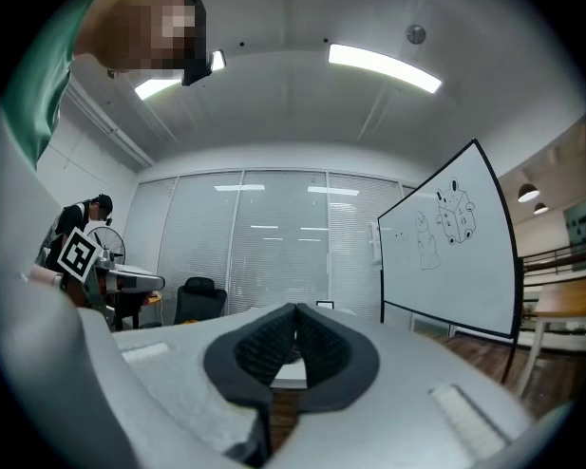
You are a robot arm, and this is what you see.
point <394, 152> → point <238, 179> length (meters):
2.49
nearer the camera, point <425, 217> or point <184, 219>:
point <425, 217>
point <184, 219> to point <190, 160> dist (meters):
1.02
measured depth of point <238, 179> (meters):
1.76
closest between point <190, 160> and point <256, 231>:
point <256, 231>
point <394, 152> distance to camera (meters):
1.88
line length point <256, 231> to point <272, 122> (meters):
1.85
